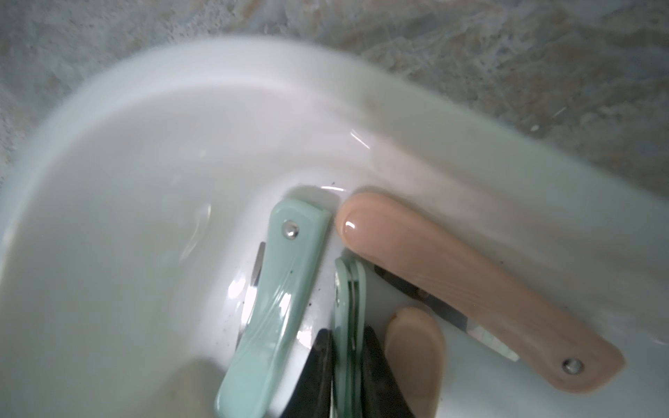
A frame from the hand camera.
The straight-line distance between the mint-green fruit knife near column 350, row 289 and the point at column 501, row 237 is 5.7 cm.
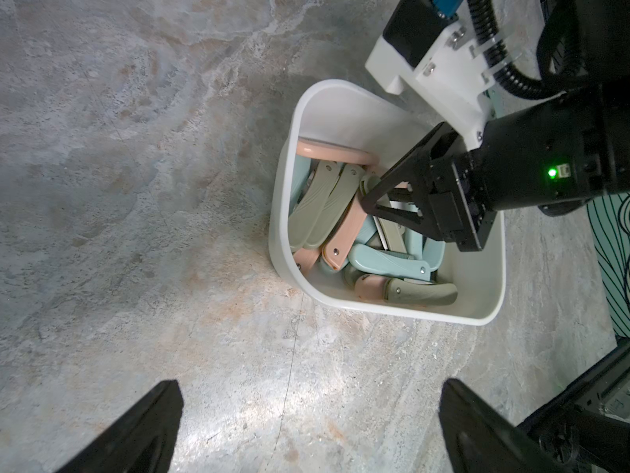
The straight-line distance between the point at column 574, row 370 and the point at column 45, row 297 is 67.2 cm.
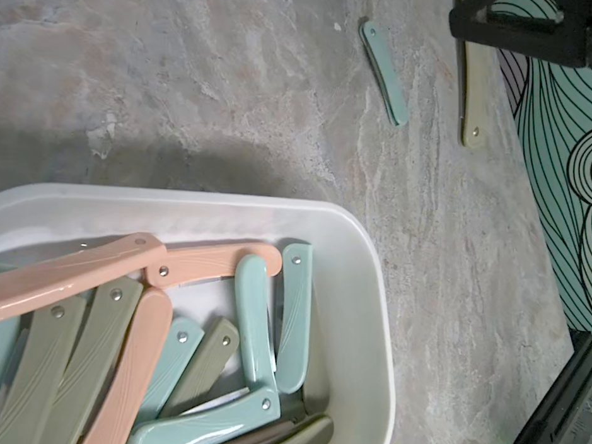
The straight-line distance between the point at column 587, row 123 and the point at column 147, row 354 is 66.0 cm.
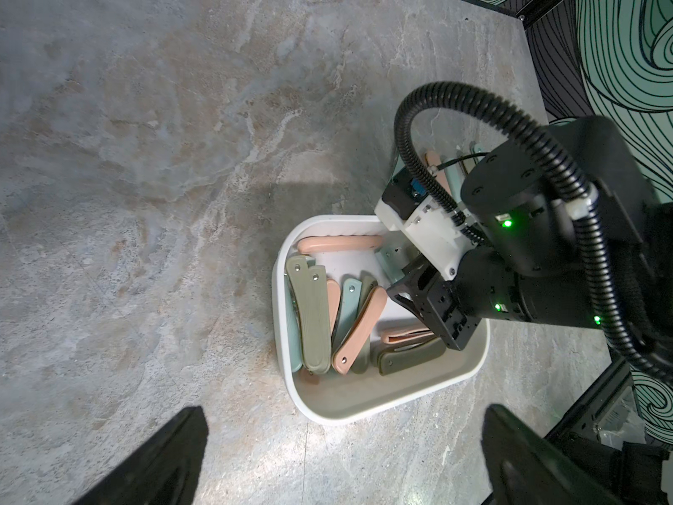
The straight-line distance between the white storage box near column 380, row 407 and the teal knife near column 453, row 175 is 32.2 cm.
